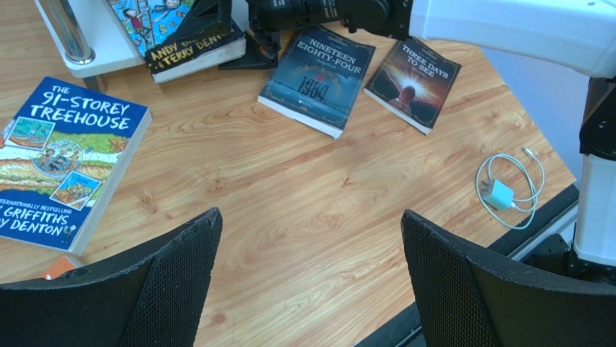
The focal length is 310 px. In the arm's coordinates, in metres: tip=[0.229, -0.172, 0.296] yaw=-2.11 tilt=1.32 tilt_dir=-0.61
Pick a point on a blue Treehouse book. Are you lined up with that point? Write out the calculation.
Blue Treehouse book: at (65, 159)
Where the gripper would land, going straight down: (249, 282)
Gap right in the image ≈ -0.233 m
Gap up in the image ≈ 0.122 m
Image right, in the arm's axes = (cos(yaw), sin(yaw)) = (cos(-2.11), sin(-2.11)) = (-0.513, -0.858)
Image up, in the arm's axes = (-sin(yaw), cos(yaw)) = (0.858, -0.513)
Move = gap right · image right + gap up · image up = -0.233 · (-0.513, -0.858) + 0.122 · (0.858, -0.513) = (0.224, 0.137) m
Goal = tip + move = (0.229, -0.172) + (0.224, 0.137) = (0.453, -0.035) m
Length of the move = √(0.224² + 0.137²) = 0.263 m
Lined up (within 0.02 m)? 0.263 ≥ 0.02, so no
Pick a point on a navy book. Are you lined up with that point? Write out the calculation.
Navy book: at (318, 79)
Where the gripper would land, going straight down: (249, 282)
Gap right in the image ≈ 0.080 m
Gap up in the image ≈ 0.326 m
Image right, in the arm's axes = (cos(yaw), sin(yaw)) = (cos(-2.11), sin(-2.11)) = (-0.513, -0.858)
Image up, in the arm's axes = (-sin(yaw), cos(yaw)) = (0.858, -0.513)
Move = gap right · image right + gap up · image up = 0.080 · (-0.513, -0.858) + 0.326 · (0.858, -0.513) = (0.239, -0.236) m
Goal = tip + move = (0.229, -0.172) + (0.239, -0.236) = (0.468, -0.408) m
Length of the move = √(0.239² + (-0.236)²) = 0.336 m
Lined up (within 0.02 m)? 0.336 ≥ 0.02, so no
